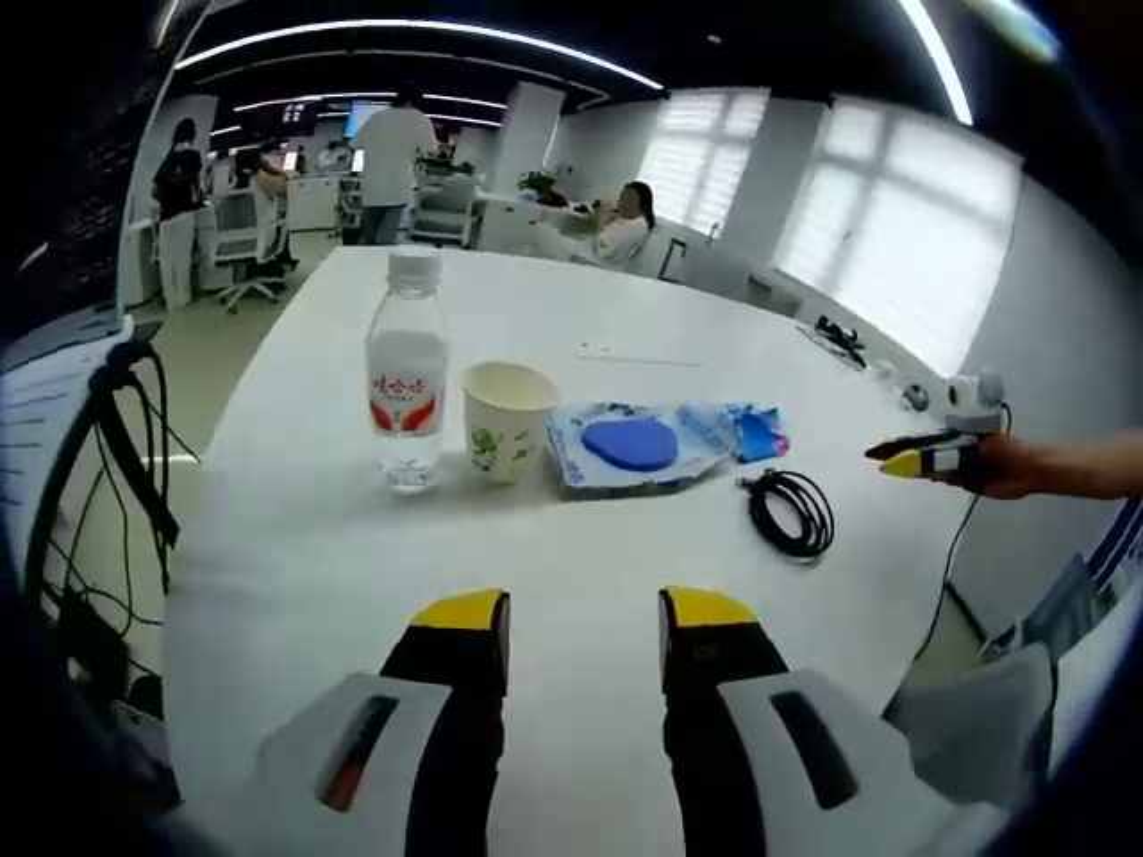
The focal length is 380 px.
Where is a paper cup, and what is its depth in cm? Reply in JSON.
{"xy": [513, 411], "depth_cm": 25.6}
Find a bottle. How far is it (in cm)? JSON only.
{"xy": [406, 347], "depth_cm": 20.0}
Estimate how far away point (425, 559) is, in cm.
23.0
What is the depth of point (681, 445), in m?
0.411
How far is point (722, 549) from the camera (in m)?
0.312
